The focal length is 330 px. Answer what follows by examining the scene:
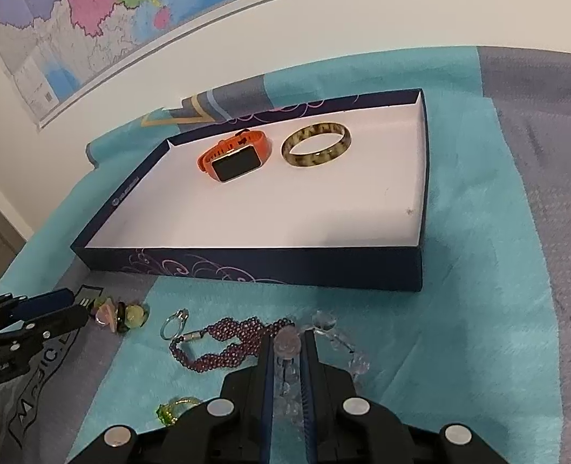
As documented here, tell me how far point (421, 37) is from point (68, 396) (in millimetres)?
461

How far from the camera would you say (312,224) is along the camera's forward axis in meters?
0.21

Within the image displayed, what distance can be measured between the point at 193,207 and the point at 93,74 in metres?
0.41

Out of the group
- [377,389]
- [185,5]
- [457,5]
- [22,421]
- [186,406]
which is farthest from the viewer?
[185,5]

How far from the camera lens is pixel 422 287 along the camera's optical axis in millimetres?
153

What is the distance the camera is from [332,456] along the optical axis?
61 millimetres

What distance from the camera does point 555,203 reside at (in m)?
0.15

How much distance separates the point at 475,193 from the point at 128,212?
1.042ft

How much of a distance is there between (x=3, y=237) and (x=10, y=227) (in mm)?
53

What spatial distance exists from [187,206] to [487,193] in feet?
0.80

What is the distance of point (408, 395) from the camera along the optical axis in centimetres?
11.8

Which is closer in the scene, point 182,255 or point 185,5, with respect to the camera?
point 182,255

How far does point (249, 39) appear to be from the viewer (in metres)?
0.36

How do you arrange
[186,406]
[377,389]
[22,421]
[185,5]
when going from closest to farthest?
1. [377,389]
2. [186,406]
3. [22,421]
4. [185,5]

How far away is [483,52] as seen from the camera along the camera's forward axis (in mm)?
263

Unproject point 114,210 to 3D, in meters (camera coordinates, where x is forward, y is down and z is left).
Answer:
(0.313, -0.026, 0.178)

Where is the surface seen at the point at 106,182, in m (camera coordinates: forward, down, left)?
(0.467, -0.083, 0.282)

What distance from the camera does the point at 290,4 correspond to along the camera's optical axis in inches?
12.46

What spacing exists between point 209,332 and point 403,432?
0.455ft

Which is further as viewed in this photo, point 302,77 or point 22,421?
point 302,77

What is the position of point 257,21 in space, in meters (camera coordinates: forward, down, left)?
(0.344, -0.257, 0.033)

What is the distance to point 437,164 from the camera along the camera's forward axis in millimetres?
216

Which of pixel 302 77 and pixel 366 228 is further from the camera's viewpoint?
pixel 302 77
